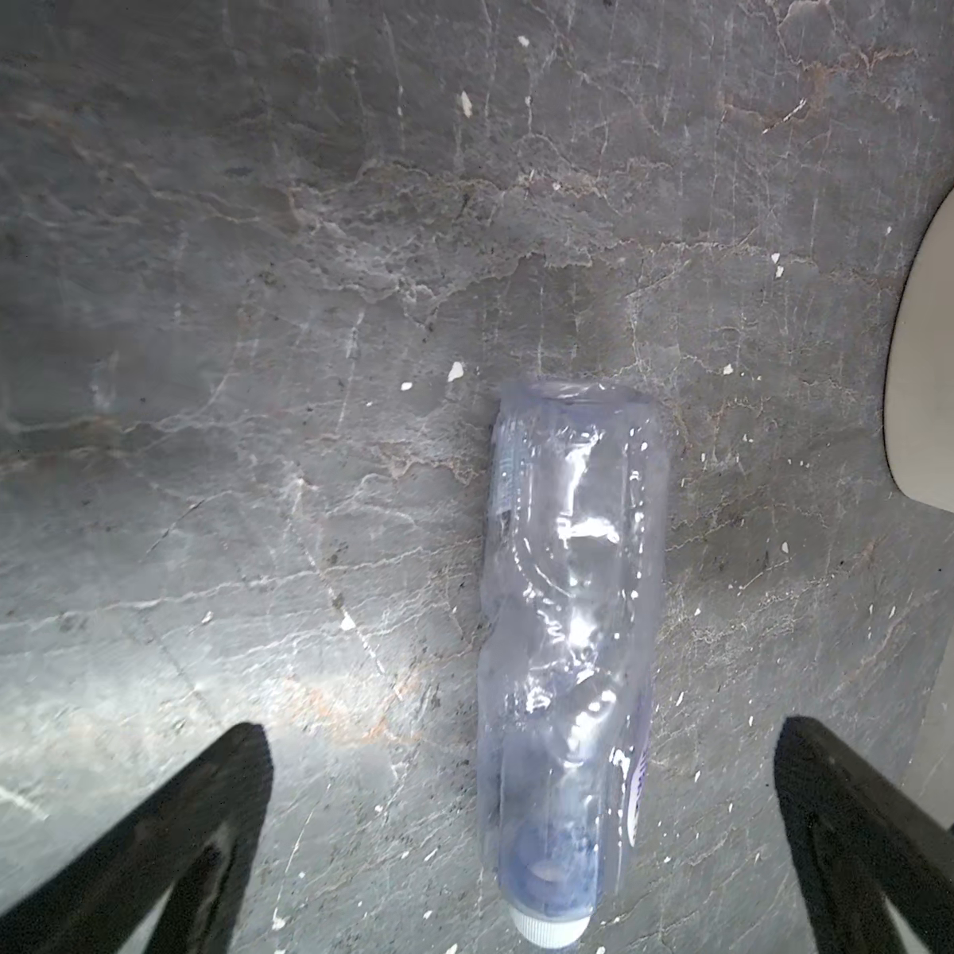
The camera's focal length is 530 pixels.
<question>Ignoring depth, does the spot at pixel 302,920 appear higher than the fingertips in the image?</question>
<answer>no</answer>
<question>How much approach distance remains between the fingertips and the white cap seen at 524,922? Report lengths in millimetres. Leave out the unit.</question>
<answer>31</answer>
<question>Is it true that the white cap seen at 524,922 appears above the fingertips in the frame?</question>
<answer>no</answer>
